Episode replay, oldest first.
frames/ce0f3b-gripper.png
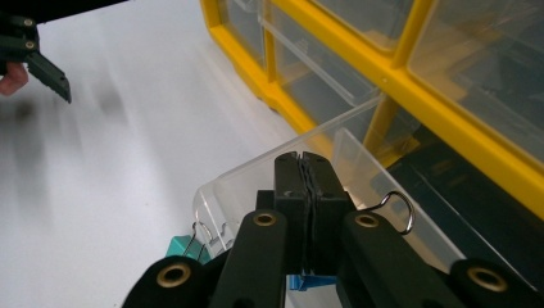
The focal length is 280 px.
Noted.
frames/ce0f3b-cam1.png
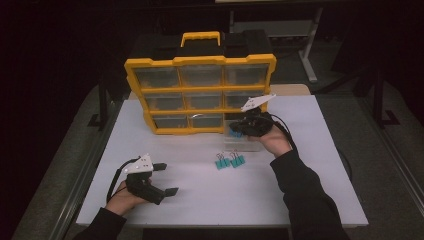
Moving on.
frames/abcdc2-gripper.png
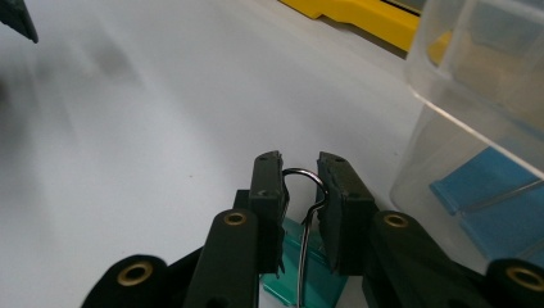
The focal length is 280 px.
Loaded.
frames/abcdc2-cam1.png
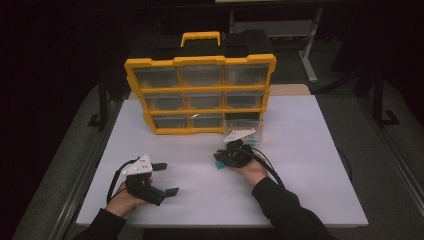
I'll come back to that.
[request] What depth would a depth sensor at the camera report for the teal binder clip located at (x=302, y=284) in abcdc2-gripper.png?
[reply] 90 millimetres
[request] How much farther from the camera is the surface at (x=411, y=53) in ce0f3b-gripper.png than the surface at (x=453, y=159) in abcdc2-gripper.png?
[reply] 25 millimetres
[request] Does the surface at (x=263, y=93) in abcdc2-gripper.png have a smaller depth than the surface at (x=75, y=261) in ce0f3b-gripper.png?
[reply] yes
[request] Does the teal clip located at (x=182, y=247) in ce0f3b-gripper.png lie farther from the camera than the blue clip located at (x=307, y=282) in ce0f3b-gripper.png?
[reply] yes
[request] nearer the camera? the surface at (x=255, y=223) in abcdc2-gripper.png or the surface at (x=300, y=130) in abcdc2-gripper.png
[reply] the surface at (x=255, y=223) in abcdc2-gripper.png
